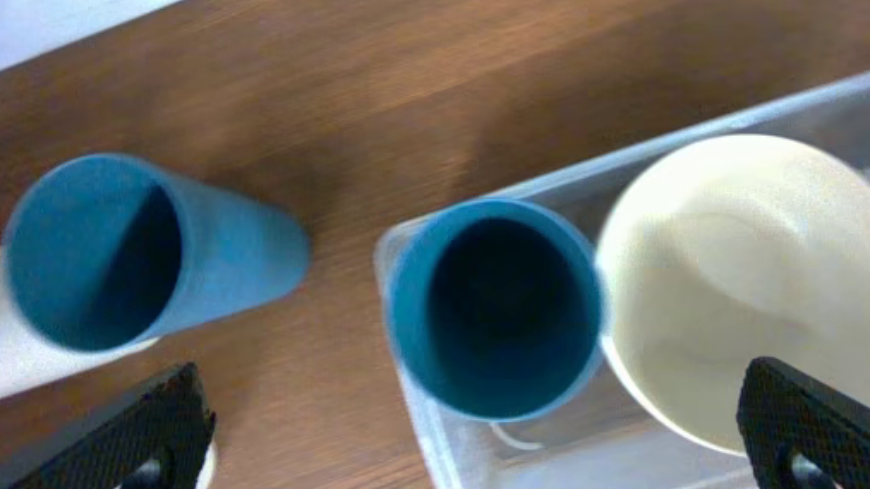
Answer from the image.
Q: Placing a thin print of this photo face up on a lightbox and looking down, which side would the container seen at (594,450) appear on: left or right?
A: Right.
Q: If you stood beside the camera facing the same way as the lens, which side is the blue cup seen at (145,253) on, right or left?
A: Left.
